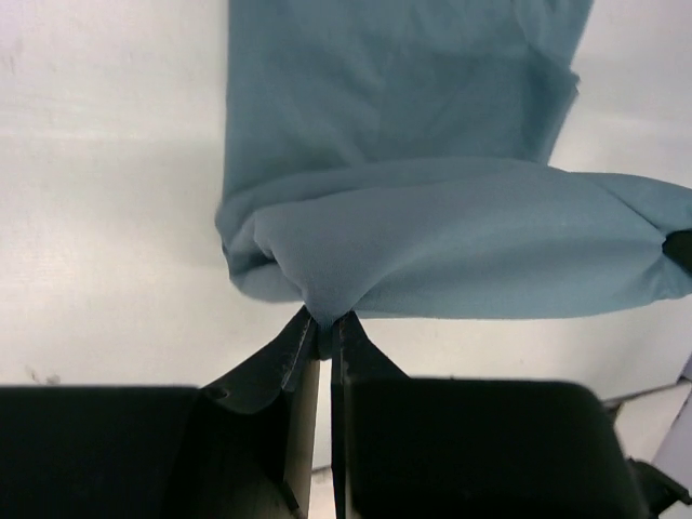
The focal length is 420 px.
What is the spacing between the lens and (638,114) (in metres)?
0.389

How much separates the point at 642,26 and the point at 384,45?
24.6 cm

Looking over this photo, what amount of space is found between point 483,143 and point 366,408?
328 millimetres

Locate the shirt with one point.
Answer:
(433, 238)

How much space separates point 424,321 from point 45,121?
313 millimetres

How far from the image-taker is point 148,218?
0.849 ft

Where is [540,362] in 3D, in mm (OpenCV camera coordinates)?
(231, 112, 488)

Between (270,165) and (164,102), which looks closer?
(164,102)

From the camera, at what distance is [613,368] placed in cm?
56.5

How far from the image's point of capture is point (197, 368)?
0.314 meters

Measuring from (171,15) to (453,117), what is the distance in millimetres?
196

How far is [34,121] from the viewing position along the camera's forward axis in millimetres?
217

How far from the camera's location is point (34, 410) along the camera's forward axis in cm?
3.3

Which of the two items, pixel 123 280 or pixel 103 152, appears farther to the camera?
pixel 123 280

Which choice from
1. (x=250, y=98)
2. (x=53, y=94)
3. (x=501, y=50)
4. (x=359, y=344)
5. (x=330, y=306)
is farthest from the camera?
(x=501, y=50)

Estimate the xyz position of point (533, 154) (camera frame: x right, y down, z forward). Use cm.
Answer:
(16.0, -9.4, 34.9)

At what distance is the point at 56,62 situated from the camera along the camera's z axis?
0.694 feet

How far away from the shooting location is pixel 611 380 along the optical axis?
57.5 centimetres
